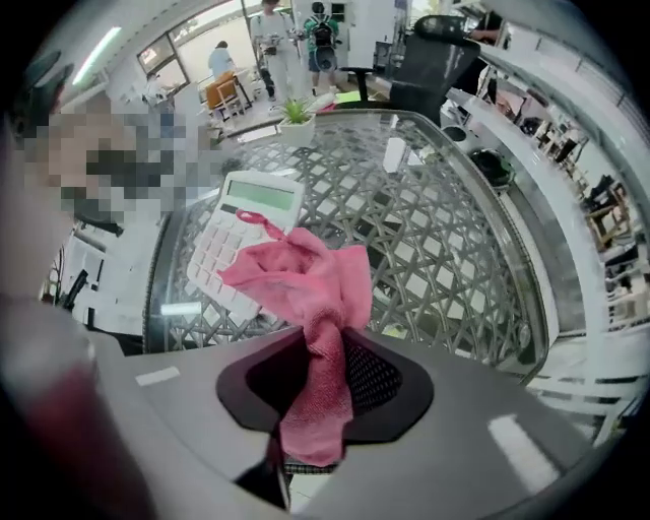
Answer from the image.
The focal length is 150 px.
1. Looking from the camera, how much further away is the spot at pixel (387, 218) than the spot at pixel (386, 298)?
37 mm.
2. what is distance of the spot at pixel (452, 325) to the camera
136 mm.
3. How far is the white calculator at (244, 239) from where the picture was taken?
156 mm.
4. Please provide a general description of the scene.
A gripper holds a pink cloth above a glass-topped table with a woven lattice pattern, on which a white calculator and a small potted plant are placed. A black office chair stands at the far side of the table. Several people are visible in the bright indoor space beyond.
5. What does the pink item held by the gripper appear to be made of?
Soft fabric
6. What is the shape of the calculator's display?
Rectangular
